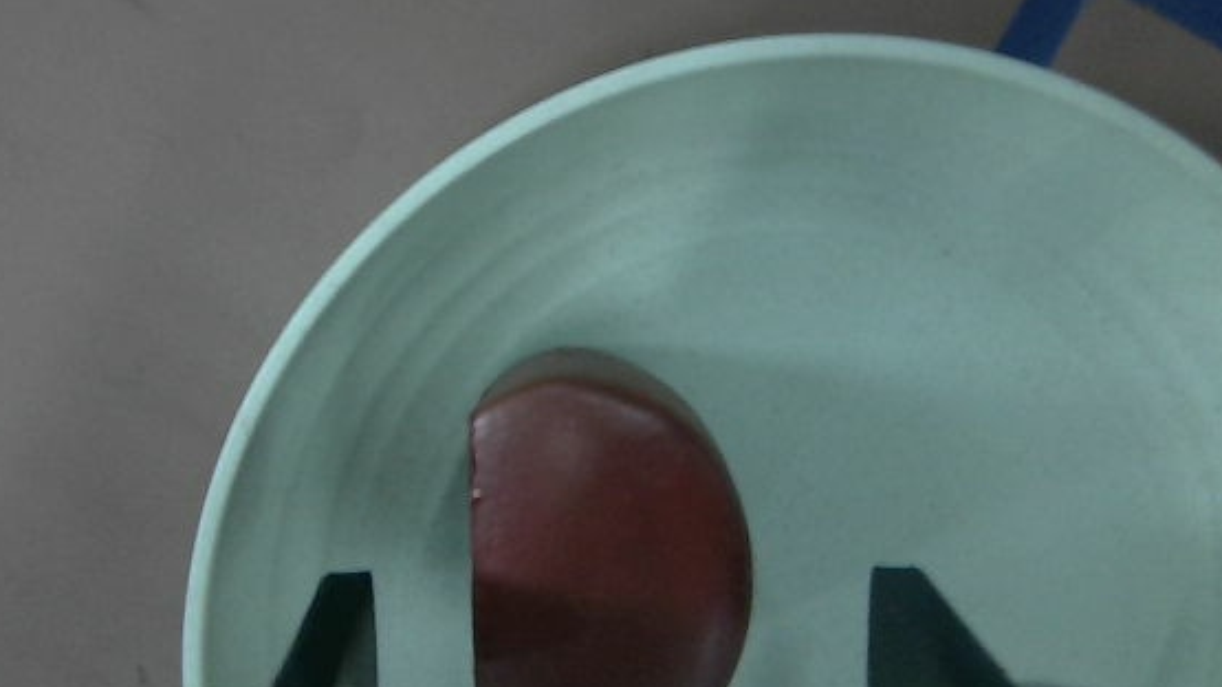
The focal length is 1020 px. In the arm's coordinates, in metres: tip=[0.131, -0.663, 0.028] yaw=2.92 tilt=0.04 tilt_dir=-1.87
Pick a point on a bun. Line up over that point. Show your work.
Bun: at (613, 571)
Where the gripper would land: (617, 611)
Offset right in the image: about -0.001 m
Offset up in the image: about 0.009 m
Image right, in the arm's axes = (cos(yaw), sin(yaw)) = (cos(2.92), sin(2.92)) = (-0.976, 0.220)
Image up, in the arm's axes = (-sin(yaw), cos(yaw)) = (-0.220, -0.976)
Move = offset right * image right + offset up * image up = -0.001 * (-0.976, 0.220) + 0.009 * (-0.220, -0.976) = (-0.001, -0.009) m
Target = tip + move = (0.131, -0.663) + (-0.001, -0.009) = (0.130, -0.672) m
Length of the move = sqrt((-0.001)^2 + (-0.009)^2) = 0.009 m
Lined up before moving (within 0.02 m)? 0.009 < 0.02, so yes
